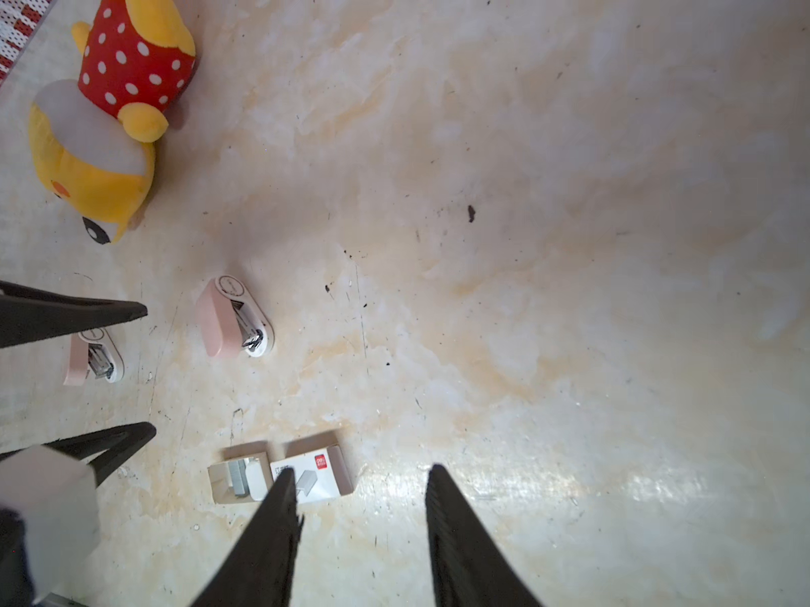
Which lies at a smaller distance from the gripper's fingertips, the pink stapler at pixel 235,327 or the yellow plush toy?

the pink stapler

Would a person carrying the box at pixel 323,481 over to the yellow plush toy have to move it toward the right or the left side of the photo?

left

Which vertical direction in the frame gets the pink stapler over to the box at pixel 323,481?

down

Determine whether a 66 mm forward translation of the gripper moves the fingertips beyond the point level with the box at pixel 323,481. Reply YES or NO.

NO

